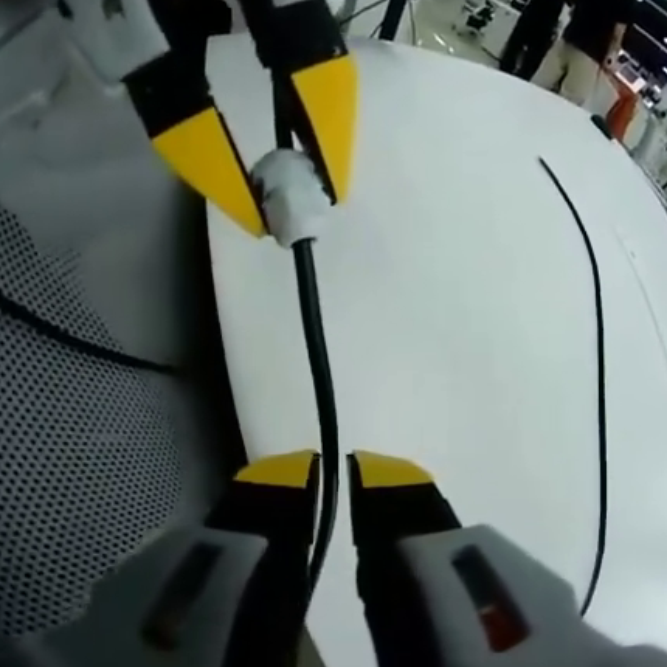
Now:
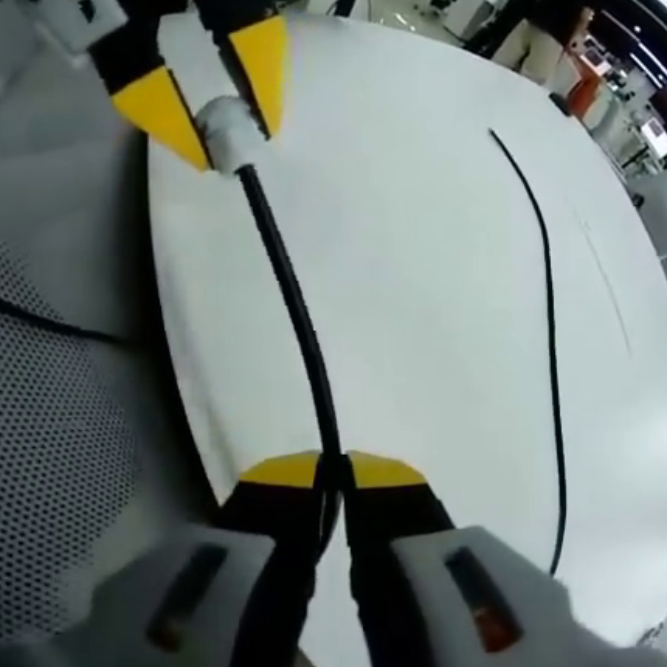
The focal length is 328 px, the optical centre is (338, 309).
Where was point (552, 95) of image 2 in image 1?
[594, 117]
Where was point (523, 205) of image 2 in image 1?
[571, 233]
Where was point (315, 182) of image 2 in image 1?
[375, 214]
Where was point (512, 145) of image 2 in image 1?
[560, 172]
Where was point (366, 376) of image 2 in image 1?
[425, 412]
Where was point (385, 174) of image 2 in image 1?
[442, 206]
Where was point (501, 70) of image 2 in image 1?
[543, 93]
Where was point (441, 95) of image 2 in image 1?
[490, 122]
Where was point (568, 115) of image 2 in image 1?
[610, 138]
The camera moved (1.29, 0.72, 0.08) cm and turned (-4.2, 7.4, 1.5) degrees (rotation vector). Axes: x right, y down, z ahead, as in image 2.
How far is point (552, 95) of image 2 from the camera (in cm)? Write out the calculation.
Same point in image 1: (594, 117)
Lens distortion: too large to triangulate
Estimated depth ≈ 67.6 cm
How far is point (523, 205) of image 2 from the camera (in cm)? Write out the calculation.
Same point in image 1: (571, 233)
Lens distortion: too large to triangulate
Estimated depth ≈ 35.3 cm
